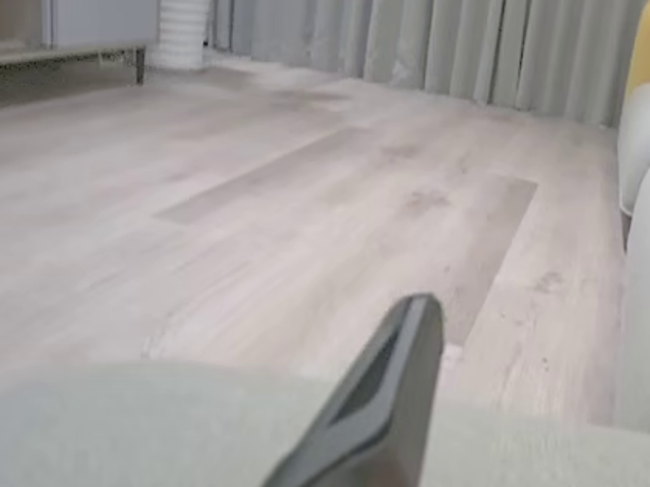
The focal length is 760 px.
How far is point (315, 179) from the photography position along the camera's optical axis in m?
2.152

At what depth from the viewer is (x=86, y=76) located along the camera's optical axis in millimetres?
3069

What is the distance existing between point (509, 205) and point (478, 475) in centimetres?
178.5

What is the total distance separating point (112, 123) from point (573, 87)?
2.039m

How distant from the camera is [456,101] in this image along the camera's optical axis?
3.568 metres

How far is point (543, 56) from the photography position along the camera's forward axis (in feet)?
11.497

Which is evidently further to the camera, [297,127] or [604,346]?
[297,127]

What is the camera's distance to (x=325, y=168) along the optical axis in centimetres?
225.1

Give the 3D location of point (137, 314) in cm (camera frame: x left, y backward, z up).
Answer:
(28.0, -135.8, -11.3)

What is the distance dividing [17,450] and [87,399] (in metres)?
0.053

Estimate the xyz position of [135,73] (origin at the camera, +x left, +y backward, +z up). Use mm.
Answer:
(661, -3190, 630)

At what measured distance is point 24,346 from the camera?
124.6 centimetres

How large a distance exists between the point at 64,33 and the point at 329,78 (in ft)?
4.346

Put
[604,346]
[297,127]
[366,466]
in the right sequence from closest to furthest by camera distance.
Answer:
[366,466] < [604,346] < [297,127]

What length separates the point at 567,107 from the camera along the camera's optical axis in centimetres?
353.0

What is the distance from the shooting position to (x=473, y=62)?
3630 millimetres

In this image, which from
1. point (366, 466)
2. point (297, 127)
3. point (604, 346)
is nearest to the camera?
point (366, 466)

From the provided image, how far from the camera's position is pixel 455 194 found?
83.78 inches

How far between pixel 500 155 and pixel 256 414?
231.5 cm

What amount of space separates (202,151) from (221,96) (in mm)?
780

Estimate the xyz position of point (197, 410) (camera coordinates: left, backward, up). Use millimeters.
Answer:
(63, -443, -89)
